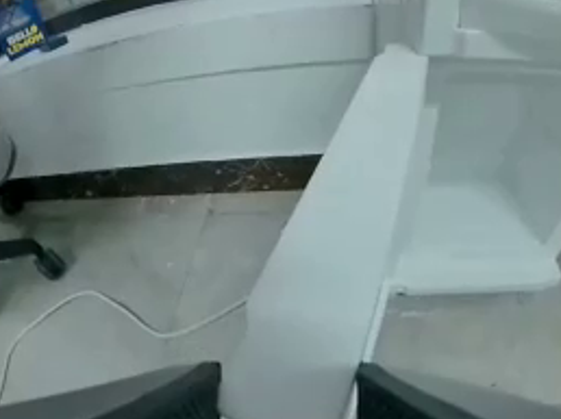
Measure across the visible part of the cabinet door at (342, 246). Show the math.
Real span: about 4.4 cm
Opposite edges: (285, 225), (391, 265)
Apparent span = sqrt((391 - 285)^2 + (265 - 225)^2) = 113 px
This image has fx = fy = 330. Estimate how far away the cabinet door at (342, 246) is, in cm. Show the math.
Distance = focal length * real span / apparent span = 330 * 4.4 / 113 = 12.8 cm
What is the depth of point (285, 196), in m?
0.736
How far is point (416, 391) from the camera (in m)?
0.080
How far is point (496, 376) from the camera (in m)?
0.408
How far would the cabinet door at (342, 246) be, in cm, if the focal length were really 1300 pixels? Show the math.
Distance = focal length * real span / apparent span = 1300 * 4.4 / 113 = 50.6 cm
